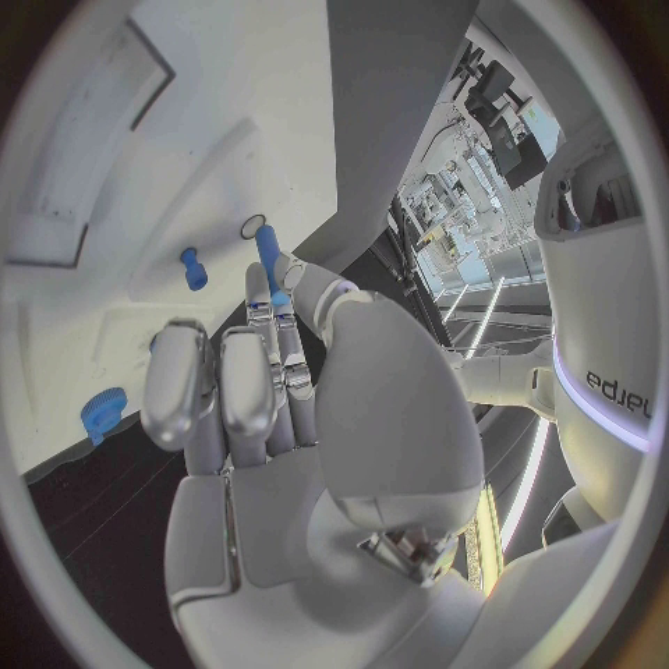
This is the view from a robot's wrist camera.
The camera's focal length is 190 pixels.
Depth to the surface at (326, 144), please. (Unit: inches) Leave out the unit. 4.5
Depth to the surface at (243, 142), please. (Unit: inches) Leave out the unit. 2.8
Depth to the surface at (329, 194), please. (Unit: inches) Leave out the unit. 7.1
